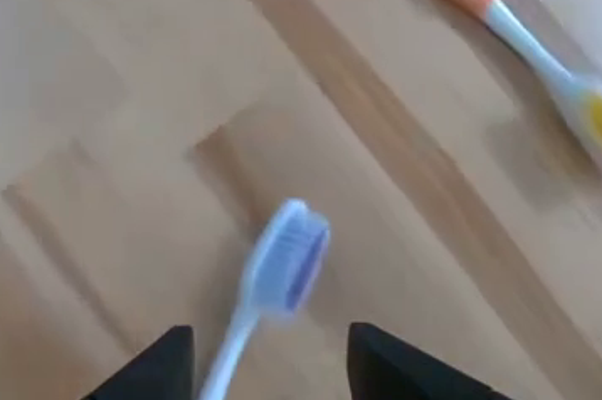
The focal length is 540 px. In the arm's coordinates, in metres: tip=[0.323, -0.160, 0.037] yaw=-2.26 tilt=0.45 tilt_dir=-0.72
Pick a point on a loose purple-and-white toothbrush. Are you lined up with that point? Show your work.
Loose purple-and-white toothbrush: at (276, 268)
Going straight down, the gripper lands at: (265, 330)
Offset right in the image ≈ 0.002 m
Offset up in the image ≈ 0.018 m
Image right, in the arm's axes = (cos(yaw), sin(yaw)) = (cos(-2.26), sin(-2.26)) = (-0.636, -0.772)
Image up, in the arm's axes = (-sin(yaw), cos(yaw)) = (0.772, -0.636)
Move = offset right * image right + offset up * image up = 0.002 * (-0.636, -0.772) + 0.018 * (0.772, -0.636) = (0.013, -0.013) m
New position = tip + move = (0.323, -0.160) + (0.013, -0.013) = (0.336, -0.173) m
Length of the move = sqrt(0.013^2 + (-0.013)^2) = 0.018 m
Lined up (within 0.02 m)? 0.018 < 0.02, so yes
